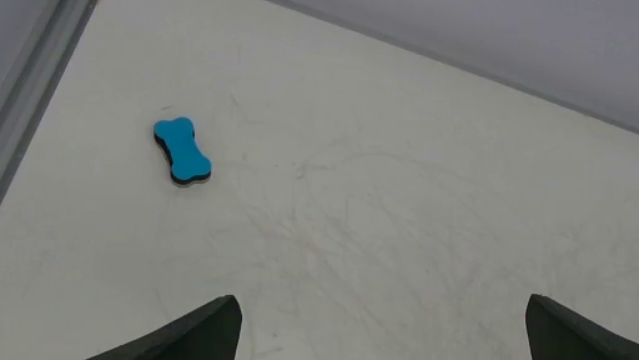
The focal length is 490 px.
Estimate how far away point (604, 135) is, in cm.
78.9
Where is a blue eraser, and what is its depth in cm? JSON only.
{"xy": [175, 136], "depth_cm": 49.5}
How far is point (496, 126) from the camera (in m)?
0.703
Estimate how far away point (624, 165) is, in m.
0.778
